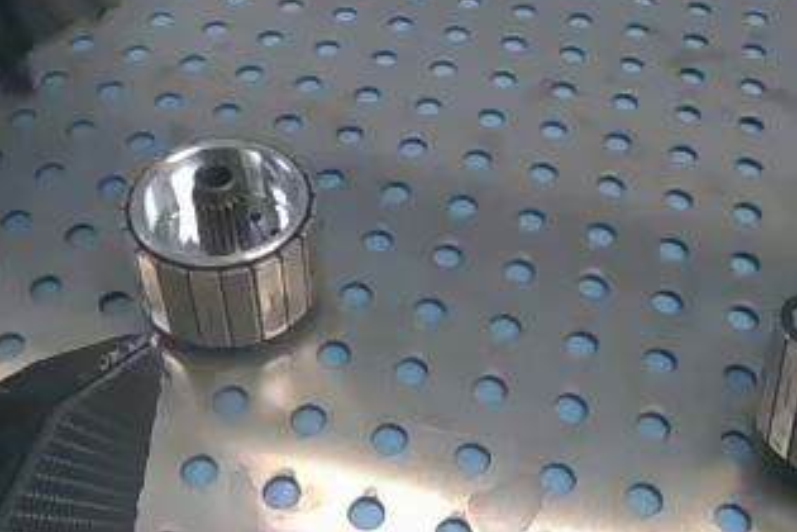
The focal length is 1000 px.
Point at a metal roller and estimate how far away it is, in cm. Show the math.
Position in the image: (221, 214)
Opposite edges: (221, 140), (221, 348)
Apparent size = 348 - 140 = 208 px
True size ≈ 4.1 cm
Depth = focal length × true size / apparent size = 1000 × 4.1 / 208 = 19.7 cm
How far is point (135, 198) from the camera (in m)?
0.191
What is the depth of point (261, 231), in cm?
18.9
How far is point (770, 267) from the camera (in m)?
0.220
